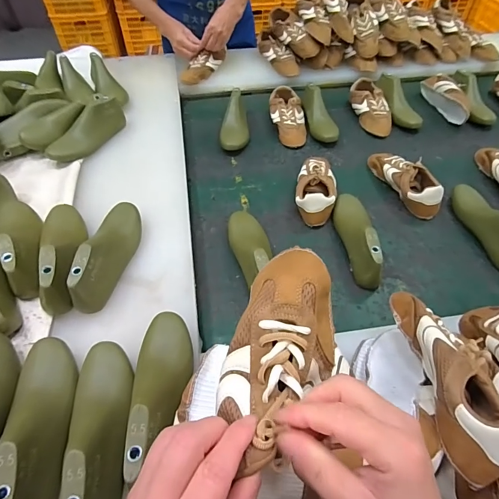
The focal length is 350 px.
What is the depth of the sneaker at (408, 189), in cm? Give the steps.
Edge pixels: (373, 154), (434, 217)
Physical size across the line of sight: about 20.2 cm
Apparent size = sqrt((434 - 373)^2 + (217 - 154)^2) = 88 px
Distance from the camera = focal length * physical size / apparent size = 350 * 20.2 / 88 = 80.3 cm
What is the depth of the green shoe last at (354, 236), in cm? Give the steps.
Edge pixels: (342, 193), (377, 288)
Physical size across the line of sight: about 20.2 cm
Apparent size = sqrt((377 - 342)^2 + (288 - 193)^2) = 101 px
Distance from the camera = focal length * physical size / apparent size = 350 * 20.2 / 101 = 70.0 cm
